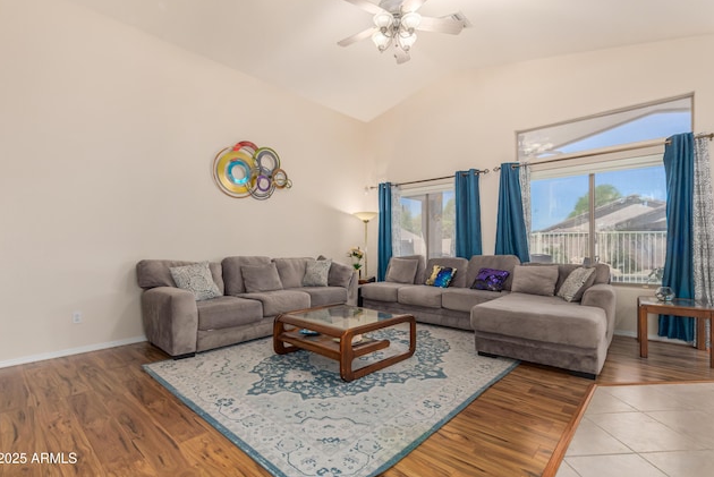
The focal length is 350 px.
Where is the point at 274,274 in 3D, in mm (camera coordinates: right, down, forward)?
(-1067, 471, 4500)

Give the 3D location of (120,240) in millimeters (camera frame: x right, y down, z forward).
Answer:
(-2518, 24, 3696)

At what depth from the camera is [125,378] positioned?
2747 mm

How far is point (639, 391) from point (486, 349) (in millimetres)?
1090

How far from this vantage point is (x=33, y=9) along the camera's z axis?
321 cm

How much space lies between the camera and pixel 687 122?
3.64m

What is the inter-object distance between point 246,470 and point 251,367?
1359 millimetres

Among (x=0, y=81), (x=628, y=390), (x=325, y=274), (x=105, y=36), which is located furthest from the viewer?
(x=325, y=274)

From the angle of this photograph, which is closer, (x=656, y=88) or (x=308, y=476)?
(x=308, y=476)

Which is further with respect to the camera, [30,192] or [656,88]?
[656,88]

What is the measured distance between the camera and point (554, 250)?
4577mm

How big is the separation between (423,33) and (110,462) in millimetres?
4966

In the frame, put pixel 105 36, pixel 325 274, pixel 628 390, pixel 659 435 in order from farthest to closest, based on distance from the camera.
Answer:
pixel 325 274 → pixel 105 36 → pixel 628 390 → pixel 659 435

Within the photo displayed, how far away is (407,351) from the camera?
3.24 meters

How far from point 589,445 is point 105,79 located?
5.09m

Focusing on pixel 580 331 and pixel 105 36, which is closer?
pixel 580 331

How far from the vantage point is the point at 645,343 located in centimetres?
316

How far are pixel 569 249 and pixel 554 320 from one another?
2.11 metres

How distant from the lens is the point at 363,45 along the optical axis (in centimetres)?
450

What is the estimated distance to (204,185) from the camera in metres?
4.39

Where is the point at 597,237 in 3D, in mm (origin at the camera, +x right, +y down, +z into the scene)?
(2973, -15, 4259)

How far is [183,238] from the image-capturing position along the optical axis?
419 centimetres

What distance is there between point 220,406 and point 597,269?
3.69 m
